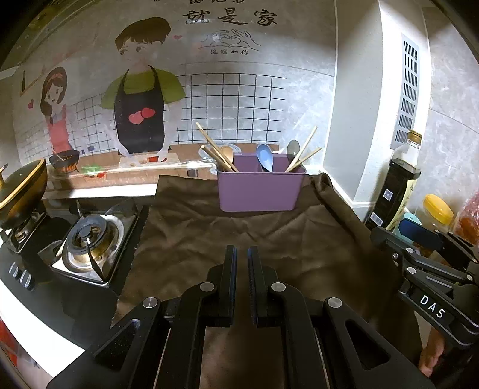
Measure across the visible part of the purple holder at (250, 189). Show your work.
Actual size ≈ 17.8 cm
Opposite edges: (218, 182), (301, 182)
Size in pixels = 301 - 218 = 83 px
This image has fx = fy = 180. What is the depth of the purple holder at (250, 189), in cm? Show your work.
Depth = focal length * actual size / size in pixels = 180 * 17.8 / 83 = 38.6 cm
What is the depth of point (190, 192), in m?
0.467
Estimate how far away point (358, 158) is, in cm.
35.4
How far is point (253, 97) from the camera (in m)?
0.418
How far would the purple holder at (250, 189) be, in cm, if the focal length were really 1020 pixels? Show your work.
Depth = focal length * actual size / size in pixels = 1020 * 17.8 / 83 = 218.7 cm
